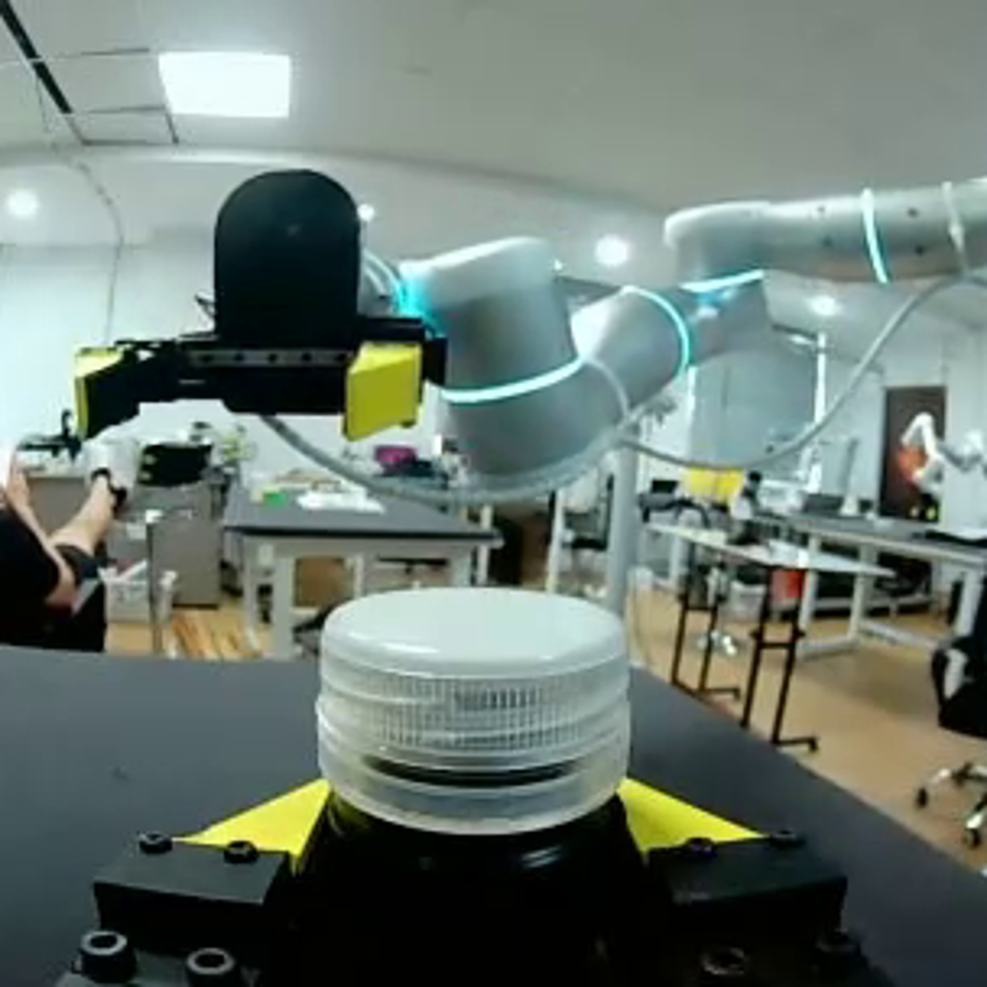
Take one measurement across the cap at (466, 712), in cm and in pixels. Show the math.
Actual size ≈ 4.3 cm
Endpoints: (316, 712), (628, 712)
Apparent size = 628 - 316 = 312 px
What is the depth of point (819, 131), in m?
2.496
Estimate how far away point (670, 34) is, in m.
2.042
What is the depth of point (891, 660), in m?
3.734
